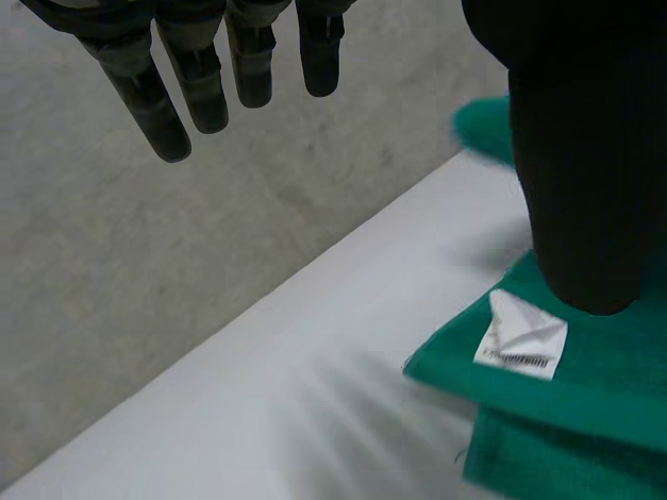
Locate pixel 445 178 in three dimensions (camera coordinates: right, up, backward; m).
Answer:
(0.187, 0.121, -0.700)

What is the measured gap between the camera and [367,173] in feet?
2.331

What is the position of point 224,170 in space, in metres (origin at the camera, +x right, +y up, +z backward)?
(-0.161, 0.118, -0.623)

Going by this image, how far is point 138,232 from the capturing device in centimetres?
58.4

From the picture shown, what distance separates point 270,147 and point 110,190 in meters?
0.235

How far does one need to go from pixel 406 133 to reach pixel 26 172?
1.868ft

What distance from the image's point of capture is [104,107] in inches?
21.96

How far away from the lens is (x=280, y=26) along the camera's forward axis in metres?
0.637

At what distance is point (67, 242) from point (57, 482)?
0.959ft

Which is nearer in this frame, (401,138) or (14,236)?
(14,236)

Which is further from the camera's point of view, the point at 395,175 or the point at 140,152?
the point at 395,175

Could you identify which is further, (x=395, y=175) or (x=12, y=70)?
(x=395, y=175)

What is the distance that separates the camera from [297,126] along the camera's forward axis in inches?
25.93

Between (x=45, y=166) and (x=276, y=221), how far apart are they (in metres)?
0.314

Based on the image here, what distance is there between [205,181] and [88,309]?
238 millimetres

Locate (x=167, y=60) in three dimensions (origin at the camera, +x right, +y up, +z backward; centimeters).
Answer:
(-23.1, 26.5, -58.0)

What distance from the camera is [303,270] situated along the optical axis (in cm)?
66.5

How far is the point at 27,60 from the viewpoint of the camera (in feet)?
1.715

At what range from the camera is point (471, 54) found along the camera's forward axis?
2.534 feet

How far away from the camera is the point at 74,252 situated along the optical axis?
557 millimetres

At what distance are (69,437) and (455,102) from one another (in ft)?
2.672
